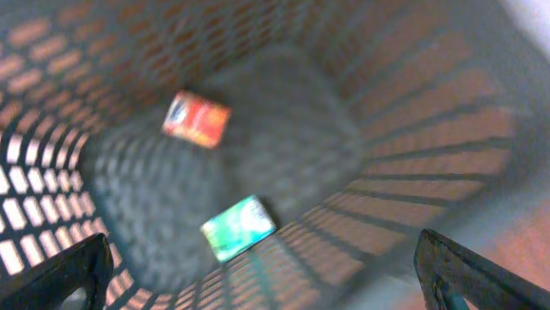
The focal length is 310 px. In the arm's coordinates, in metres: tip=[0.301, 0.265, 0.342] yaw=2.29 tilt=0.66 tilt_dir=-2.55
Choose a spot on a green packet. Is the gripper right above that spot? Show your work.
Green packet: pixel (242, 225)
Spot straight below the gripper: (241, 213)
Gap right in the image ≈ 0.002 m
Gap up in the image ≈ -0.015 m
Image right, in the arm's axes = (cos(yaw), sin(yaw)) = (cos(2.29), sin(2.29)) = (-0.659, 0.752)
Image up, in the arm's axes = (-sin(yaw), cos(yaw)) = (-0.752, -0.659)
Move = gap right × image right + gap up × image up = 0.002 × (-0.659, 0.752) + (-0.015) × (-0.752, -0.659) = (0.010, 0.011) m
Goal = tip + move = (0.301, 0.265) + (0.010, 0.011) = (0.311, 0.276) m
Distance to move = √(0.010² + 0.011²) = 0.015 m
Lined up (within 0.02 m)? 0.015 < 0.02, so yes
